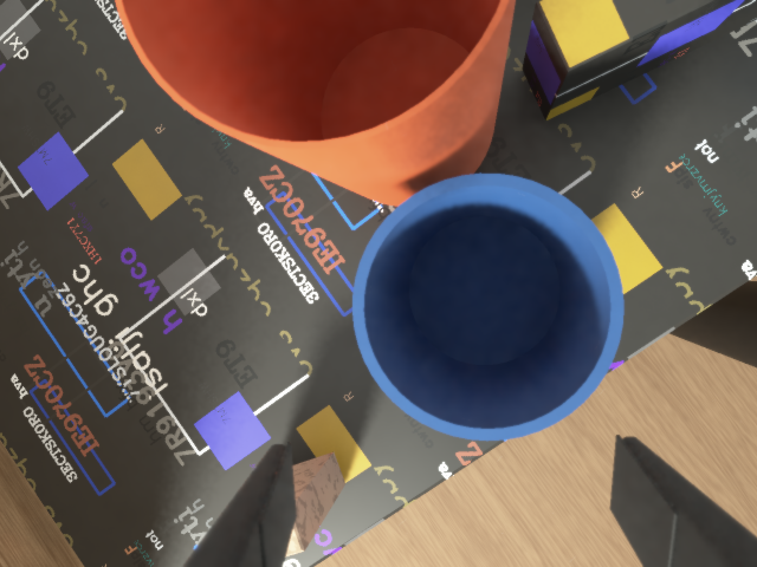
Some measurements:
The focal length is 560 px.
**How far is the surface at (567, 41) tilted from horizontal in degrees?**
0

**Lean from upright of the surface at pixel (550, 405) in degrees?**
1

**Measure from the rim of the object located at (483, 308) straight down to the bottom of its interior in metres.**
0.090

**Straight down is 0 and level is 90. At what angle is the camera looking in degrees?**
11

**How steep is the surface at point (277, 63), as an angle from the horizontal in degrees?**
89

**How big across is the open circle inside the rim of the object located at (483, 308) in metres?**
0.069

